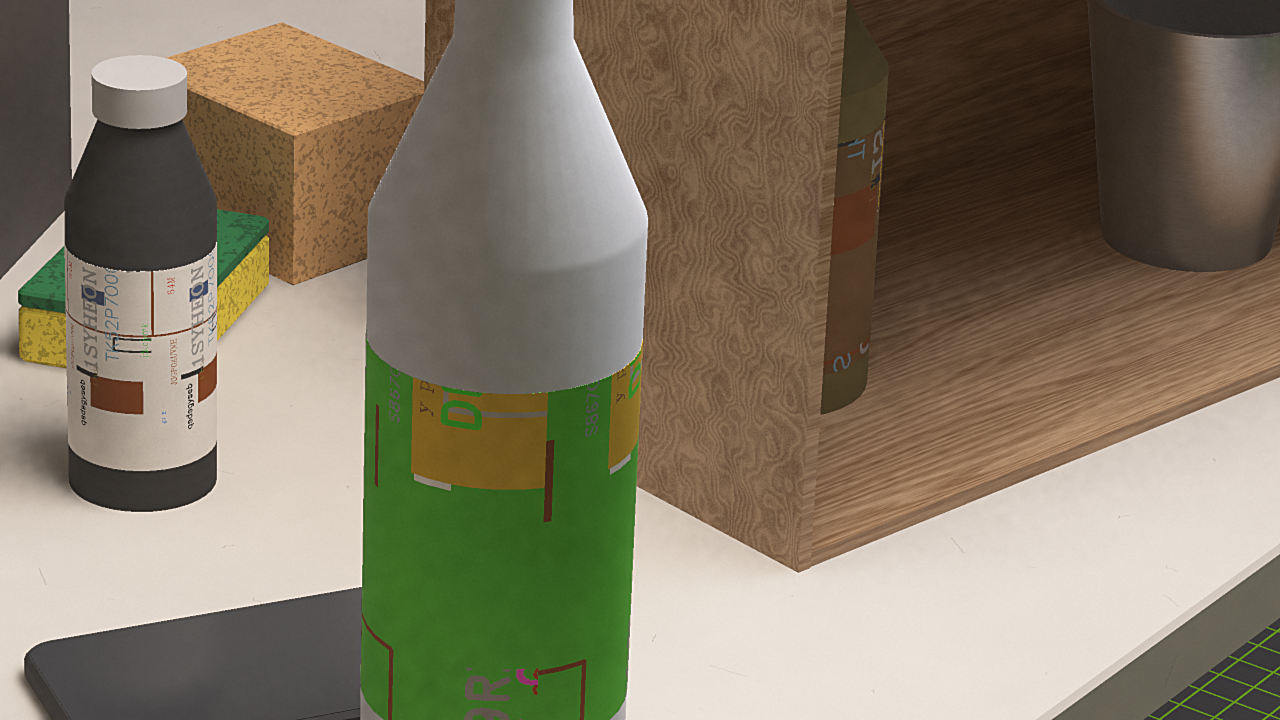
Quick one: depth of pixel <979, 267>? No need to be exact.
1.6 meters.
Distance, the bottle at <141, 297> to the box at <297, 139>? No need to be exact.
0.2 meters.
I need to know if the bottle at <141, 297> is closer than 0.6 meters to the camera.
No.
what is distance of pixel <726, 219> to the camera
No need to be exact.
1.4 meters.
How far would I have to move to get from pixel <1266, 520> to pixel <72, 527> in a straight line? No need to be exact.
0.4 meters.
